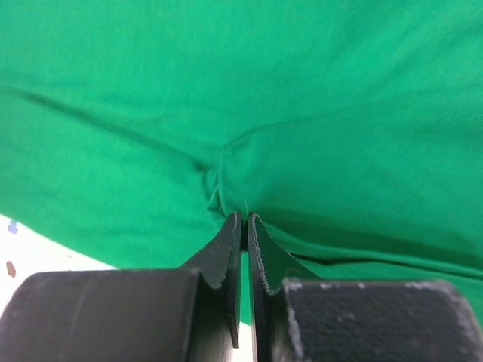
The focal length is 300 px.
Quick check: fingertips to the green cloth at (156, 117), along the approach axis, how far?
I'd say 2.5 in.
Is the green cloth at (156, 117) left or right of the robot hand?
My answer: left.
